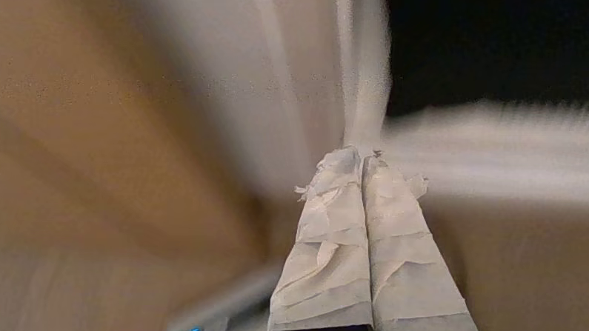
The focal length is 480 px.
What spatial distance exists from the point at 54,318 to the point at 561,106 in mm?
959

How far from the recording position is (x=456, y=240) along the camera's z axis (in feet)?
2.868

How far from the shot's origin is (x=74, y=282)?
0.905m

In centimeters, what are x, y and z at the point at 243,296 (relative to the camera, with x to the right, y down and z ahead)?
(-8.9, 22.7, 83.1)

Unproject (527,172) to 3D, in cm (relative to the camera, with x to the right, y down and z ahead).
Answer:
(41.2, 1.3, 84.5)

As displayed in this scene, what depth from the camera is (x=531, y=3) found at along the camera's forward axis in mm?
873

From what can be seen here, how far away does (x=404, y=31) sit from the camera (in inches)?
34.93

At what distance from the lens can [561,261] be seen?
0.840 m

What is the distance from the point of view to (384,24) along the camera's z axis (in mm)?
914

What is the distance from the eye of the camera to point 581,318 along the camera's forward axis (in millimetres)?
796

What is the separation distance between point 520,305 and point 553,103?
1.144ft

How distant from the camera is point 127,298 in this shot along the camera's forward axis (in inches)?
34.74

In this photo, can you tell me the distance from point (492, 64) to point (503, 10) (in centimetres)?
11.7

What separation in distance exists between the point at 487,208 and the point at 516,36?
12.22 inches

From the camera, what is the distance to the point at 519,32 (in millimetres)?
863

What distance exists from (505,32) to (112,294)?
85.6 centimetres

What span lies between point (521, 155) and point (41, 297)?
2.980 feet

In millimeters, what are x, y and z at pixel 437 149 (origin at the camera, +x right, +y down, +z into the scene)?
(252, -28, 854)
